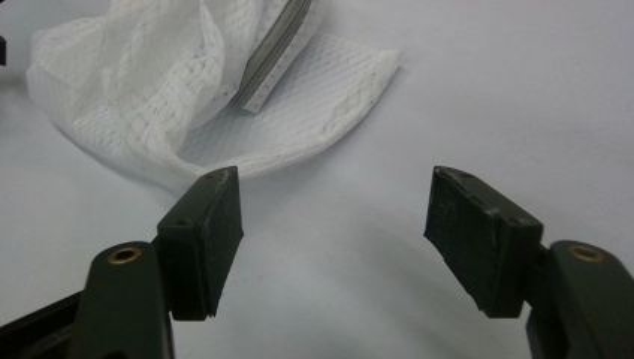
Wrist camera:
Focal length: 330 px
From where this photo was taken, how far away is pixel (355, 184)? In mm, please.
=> 160
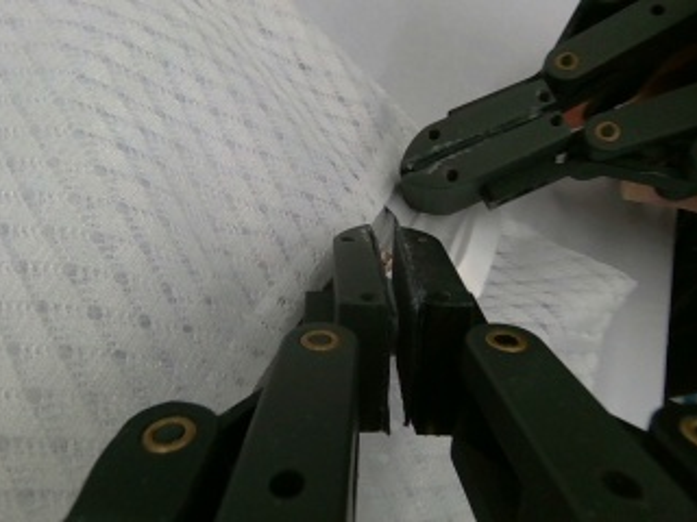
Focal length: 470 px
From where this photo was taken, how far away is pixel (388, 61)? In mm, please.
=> 152
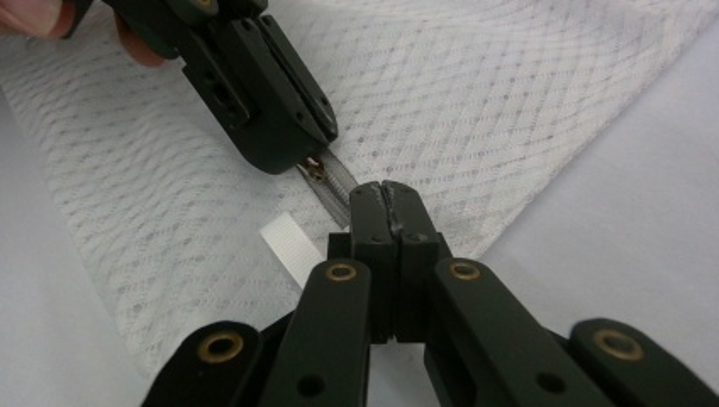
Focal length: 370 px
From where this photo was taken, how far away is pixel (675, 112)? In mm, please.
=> 122
